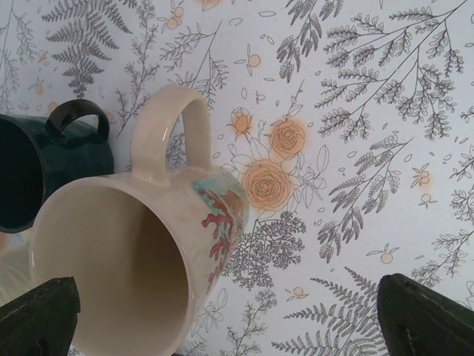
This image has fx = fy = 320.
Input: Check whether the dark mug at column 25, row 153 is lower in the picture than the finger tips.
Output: No.
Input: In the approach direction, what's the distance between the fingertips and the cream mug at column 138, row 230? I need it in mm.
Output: That'd be 111 mm.
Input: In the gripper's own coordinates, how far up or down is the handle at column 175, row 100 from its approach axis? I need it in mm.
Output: The up/down move of the end effector in its own frame that lines it up with the handle at column 175, row 100 is 40 mm up.
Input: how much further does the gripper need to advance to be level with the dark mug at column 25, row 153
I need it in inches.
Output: About 7.4 in, forward only.
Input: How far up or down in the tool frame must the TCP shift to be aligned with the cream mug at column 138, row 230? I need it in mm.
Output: The TCP, moving up or down in the gripper frame to center on the cream mug at column 138, row 230, needs to go 54 mm down.
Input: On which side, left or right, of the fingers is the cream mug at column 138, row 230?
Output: Hmm, left.
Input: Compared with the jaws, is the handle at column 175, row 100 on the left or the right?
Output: Hmm, left.
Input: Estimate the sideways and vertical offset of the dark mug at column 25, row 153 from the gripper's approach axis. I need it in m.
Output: To line the gripper up with the dark mug at column 25, row 153 in its own frame, it should move 0.175 m to the left and 0.028 m down.
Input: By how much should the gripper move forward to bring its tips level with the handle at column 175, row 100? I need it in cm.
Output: 8.1 cm forward.
